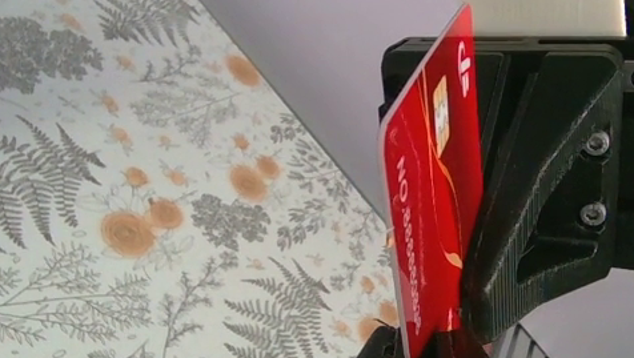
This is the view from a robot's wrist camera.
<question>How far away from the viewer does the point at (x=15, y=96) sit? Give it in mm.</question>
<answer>Its depth is about 483 millimeters.</answer>
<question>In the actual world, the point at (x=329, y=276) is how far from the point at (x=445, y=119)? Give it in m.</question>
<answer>My estimate is 0.505 meters.</answer>
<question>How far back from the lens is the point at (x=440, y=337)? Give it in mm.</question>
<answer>That's 84 millimeters.</answer>
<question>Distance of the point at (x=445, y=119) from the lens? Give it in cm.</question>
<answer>Around 9.3 centimeters.</answer>
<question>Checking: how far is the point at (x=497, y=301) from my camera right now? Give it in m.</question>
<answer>It's 0.109 meters away.</answer>
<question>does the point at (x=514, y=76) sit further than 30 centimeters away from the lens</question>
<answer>No</answer>
